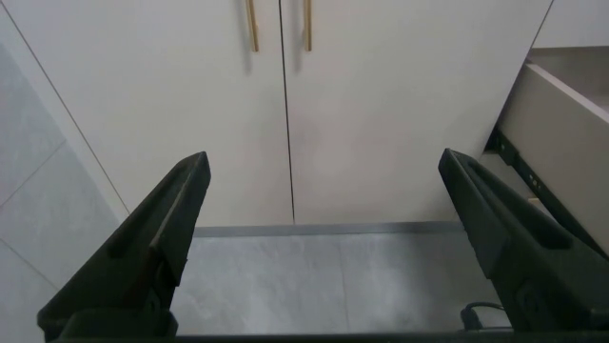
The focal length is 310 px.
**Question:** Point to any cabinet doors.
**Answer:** (285,105)

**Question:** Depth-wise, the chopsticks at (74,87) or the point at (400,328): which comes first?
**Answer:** I can't tell, because I don't see any chopsticks.

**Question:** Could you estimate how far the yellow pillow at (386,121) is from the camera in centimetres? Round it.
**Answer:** This photo doesn't show any yellow pillow.

